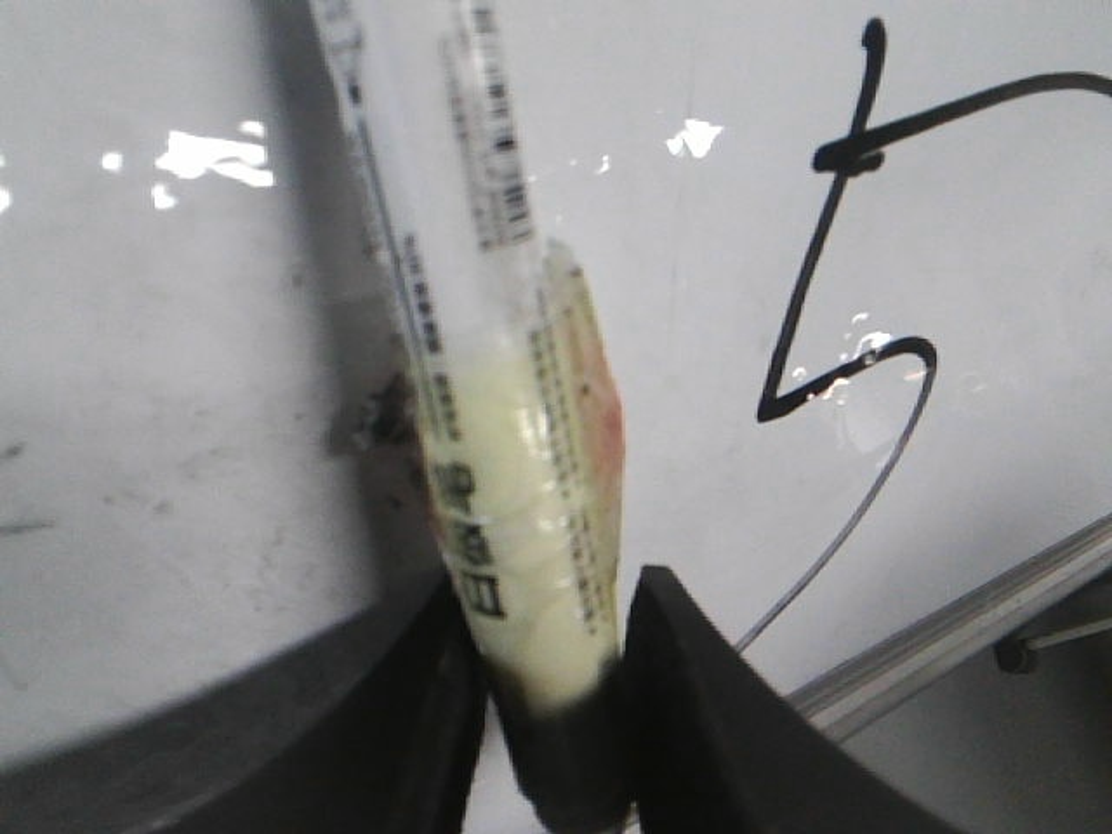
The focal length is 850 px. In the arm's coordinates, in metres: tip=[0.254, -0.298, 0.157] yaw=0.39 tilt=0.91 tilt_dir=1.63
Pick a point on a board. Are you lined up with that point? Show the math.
Board: at (157, 435)
Where the gripper would land if lowered vertically: (553, 625)
Gap right in the image ≈ -0.053 m
Gap up in the image ≈ 0.010 m
Image right, in the arm's axes = (cos(yaw), sin(yaw)) = (cos(0.39), sin(0.39)) = (0.925, 0.380)
Image up, in the arm's axes = (-sin(yaw), cos(yaw)) = (-0.380, 0.925)
Move = gap right × image right + gap up × image up = -0.053 × (0.925, 0.380) + 0.010 × (-0.380, 0.925) = (-0.053, -0.011) m
Goal = tip + move = (0.254, -0.298) + (-0.053, -0.011) = (0.201, -0.309) m
Distance to move = √((-0.053)² + (-0.011)²) = 0.054 m
Lined up (within 0.02 m)? 0.054 ≥ 0.02, so no
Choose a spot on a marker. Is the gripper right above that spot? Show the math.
Marker: at (504, 435)
Where the gripper would land if lowered vertically: (553, 625)
Gap right in the image ≈ -0.024 m
Gap up in the image ≈ 0.009 m
Image right, in the arm's axes = (cos(yaw), sin(yaw)) = (cos(0.39), sin(0.39)) = (0.925, 0.380)
Image up, in the arm's axes = (-sin(yaw), cos(yaw)) = (-0.380, 0.925)
Move = gap right × image right + gap up × image up = -0.024 × (0.925, 0.380) + 0.009 × (-0.380, 0.925) = (-0.026, -0.001) m
Goal = tip + move = (0.254, -0.298) + (-0.026, -0.001) = (0.228, -0.299) m
Distance to move = √((-0.026)² + (-0.001)²) = 0.026 m
Lined up (within 0.02 m)? 0.026 ≥ 0.02, so no
